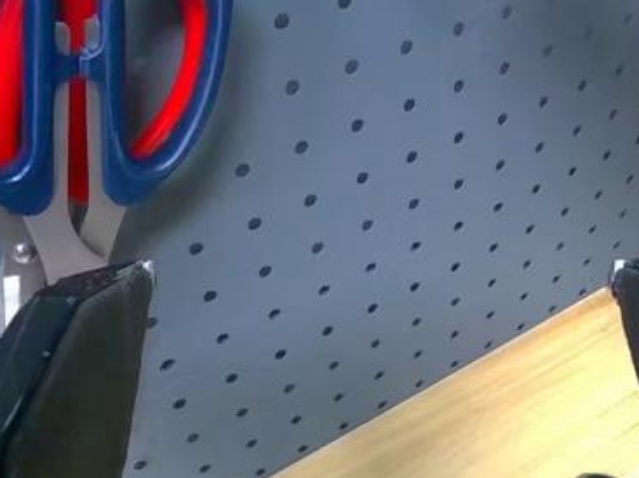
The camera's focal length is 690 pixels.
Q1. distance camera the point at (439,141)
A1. 27.4cm.

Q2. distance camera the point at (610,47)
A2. 29.6cm.

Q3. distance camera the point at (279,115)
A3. 23.2cm.

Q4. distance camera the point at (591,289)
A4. 40.1cm.

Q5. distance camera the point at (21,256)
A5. 20.1cm.

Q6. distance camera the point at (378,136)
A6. 25.8cm.

